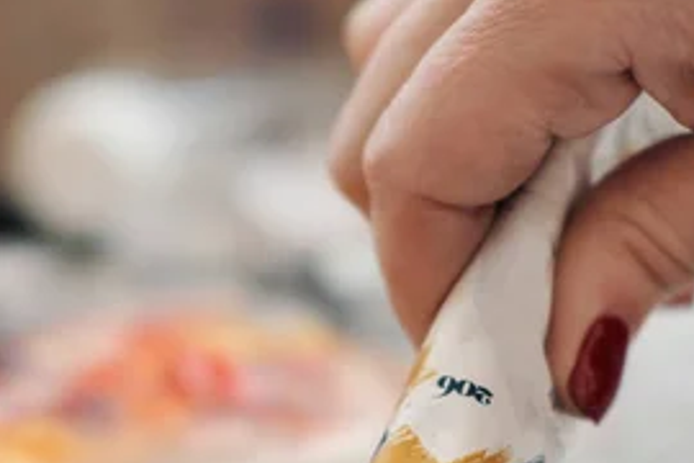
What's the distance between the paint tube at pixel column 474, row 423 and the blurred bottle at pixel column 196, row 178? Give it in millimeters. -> About 507 millimeters apart.
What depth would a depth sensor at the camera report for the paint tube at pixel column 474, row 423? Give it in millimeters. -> 387 millimeters from the camera.
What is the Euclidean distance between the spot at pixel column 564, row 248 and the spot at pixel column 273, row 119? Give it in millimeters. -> Just about 573 millimeters.
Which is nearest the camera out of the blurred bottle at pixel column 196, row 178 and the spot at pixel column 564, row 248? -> That's the spot at pixel column 564, row 248.
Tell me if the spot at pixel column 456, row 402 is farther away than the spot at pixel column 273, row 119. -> No.
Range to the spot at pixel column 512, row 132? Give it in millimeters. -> Close to 387 millimeters.
